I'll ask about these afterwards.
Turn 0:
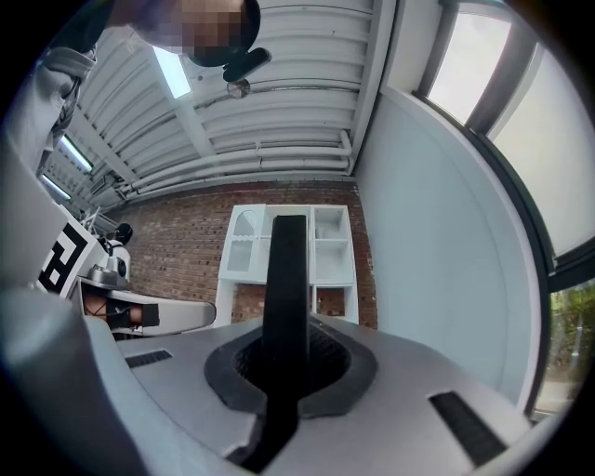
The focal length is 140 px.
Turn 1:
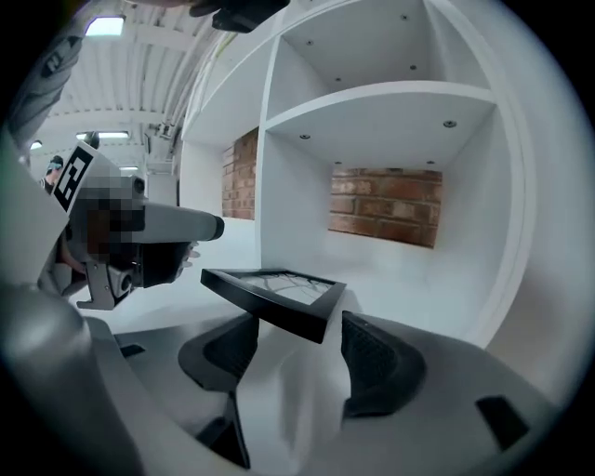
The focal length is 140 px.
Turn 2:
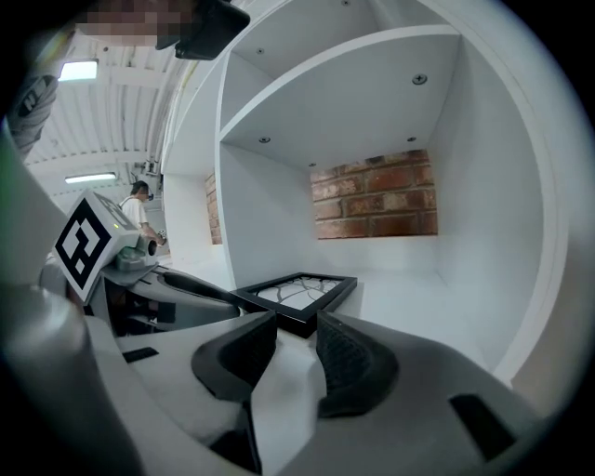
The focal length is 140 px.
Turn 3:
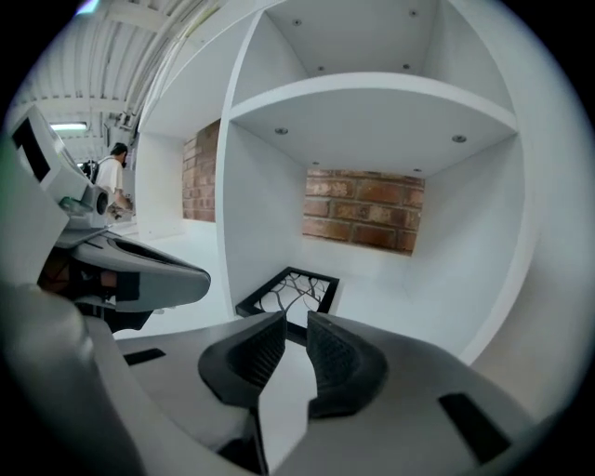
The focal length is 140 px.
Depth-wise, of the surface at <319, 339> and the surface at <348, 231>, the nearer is the surface at <319, 339>.
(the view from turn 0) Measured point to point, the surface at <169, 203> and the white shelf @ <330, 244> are 2.369 meters apart.
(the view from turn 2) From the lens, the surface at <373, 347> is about 0.050 meters away.
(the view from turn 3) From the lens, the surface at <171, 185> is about 0.767 meters away.
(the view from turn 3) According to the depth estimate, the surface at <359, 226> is 0.515 meters from the camera.
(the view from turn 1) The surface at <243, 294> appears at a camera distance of 0.096 meters.
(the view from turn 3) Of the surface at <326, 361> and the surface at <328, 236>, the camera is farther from the surface at <328, 236>.
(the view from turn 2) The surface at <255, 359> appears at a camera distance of 0.073 meters.
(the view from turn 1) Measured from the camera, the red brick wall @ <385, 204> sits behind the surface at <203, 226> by 0.295 meters.
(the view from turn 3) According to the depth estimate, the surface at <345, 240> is 0.546 meters from the camera.
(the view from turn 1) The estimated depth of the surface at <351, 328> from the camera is 0.075 meters.
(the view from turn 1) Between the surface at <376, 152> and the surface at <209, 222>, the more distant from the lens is the surface at <376, 152>.
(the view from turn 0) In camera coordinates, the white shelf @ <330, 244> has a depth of 1.095 meters.
